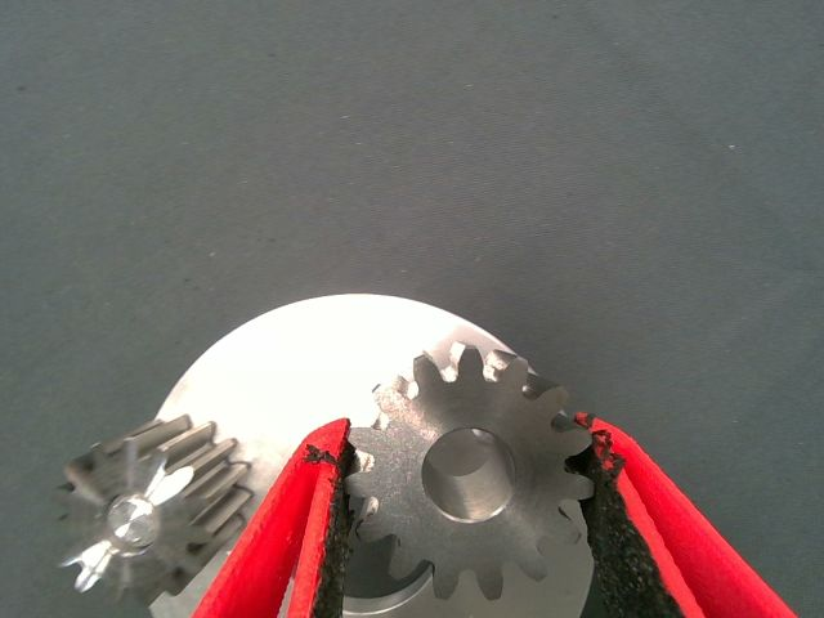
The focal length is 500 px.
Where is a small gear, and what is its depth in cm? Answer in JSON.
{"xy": [461, 477], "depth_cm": 9.2}
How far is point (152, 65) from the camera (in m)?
0.152
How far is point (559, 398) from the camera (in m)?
0.080
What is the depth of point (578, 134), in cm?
14.7
